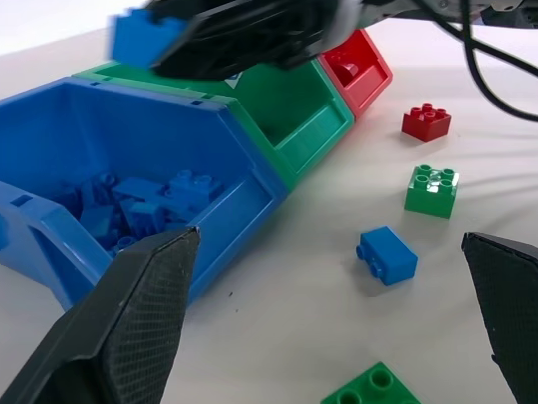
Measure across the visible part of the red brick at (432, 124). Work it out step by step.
Real size ≈ 4.4 cm
Edges: (405, 113), (448, 131)
Size in pixels = √((448 - 405)² + (131 - 113)²) = 47 px
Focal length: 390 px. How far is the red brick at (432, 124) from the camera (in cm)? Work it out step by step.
Distance from the camera = focal length · real size / size in pixels = 390 · 4.4 / 47 = 36.5 cm
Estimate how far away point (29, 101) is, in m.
0.249
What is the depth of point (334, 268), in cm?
23.9
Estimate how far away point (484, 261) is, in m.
0.093
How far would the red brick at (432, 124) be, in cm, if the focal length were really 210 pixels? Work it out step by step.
Distance from the camera = focal length · real size / size in pixels = 210 · 4.4 / 47 = 19.7 cm
